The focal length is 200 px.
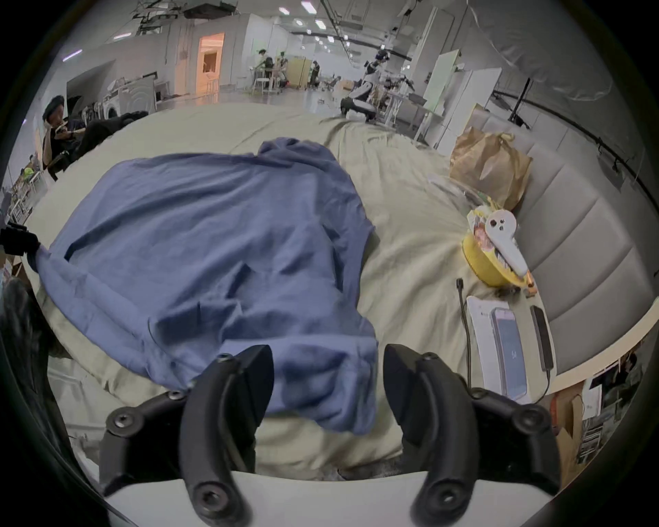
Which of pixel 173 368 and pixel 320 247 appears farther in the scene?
pixel 320 247

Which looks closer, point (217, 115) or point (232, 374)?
point (232, 374)

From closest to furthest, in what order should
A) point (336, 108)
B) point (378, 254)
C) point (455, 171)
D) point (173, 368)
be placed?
point (173, 368), point (378, 254), point (455, 171), point (336, 108)

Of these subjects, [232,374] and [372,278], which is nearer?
[232,374]

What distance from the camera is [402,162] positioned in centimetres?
54.2

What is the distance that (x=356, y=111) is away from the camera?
2843mm

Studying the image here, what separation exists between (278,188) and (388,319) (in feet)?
0.874

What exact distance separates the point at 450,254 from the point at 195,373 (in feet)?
1.344

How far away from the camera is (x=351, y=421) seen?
4.81 inches

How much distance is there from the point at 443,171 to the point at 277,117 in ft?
2.231

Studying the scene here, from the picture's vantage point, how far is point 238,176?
12.17 inches

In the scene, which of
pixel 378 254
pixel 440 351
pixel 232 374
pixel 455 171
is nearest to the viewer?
pixel 232 374

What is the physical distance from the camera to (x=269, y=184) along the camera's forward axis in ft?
1.026

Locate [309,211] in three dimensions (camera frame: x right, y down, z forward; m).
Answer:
(-0.032, -0.081, 0.293)

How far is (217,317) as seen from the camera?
0.169 meters

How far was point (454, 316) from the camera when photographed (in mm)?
235

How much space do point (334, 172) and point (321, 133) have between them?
0.300 meters

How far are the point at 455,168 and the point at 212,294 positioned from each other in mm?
722

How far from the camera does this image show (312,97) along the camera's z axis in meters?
3.853

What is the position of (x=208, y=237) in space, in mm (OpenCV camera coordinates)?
(-158, -34, 220)

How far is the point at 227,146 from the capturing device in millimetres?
382

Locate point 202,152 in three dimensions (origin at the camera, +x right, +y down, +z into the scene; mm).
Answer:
(-294, -256, 338)

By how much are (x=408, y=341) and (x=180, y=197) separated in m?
0.397
